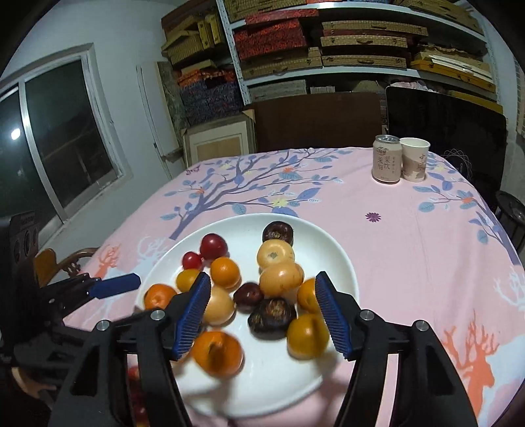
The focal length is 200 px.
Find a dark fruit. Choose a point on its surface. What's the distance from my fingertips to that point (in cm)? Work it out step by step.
Where the fingertips would meet: pixel (265, 279), depth: about 12.9 cm
Dark fruit: pixel (279, 230), depth: about 25.6 cm
Ahead = object depth - fingertip depth = 25.6 - 12.9 = 12.7 cm
Right of the fingertips: about 1.9 cm
Down from the fingertips: about -2.8 cm
Distance = sqrt(ahead^2 + right^2 + down^2) = sqrt(12.7^2 + 1.9^2 + (-2.8)^2) = 13.1 cm
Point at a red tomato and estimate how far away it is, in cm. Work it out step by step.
Pixel: (214, 246)
Edges: (200, 246), (227, 246)
Apparent span = 227 - 200 = 27 px
Actual span: about 3.6 cm
Depth = focal length * actual span / apparent span = 200 * 3.6 / 27 = 26.7 cm
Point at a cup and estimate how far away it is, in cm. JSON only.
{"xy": [414, 147], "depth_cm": 29.3}
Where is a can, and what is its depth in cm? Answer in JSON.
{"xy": [387, 146], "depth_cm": 31.5}
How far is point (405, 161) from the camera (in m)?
0.330
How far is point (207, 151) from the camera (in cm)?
142.5
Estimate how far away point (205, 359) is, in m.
0.137
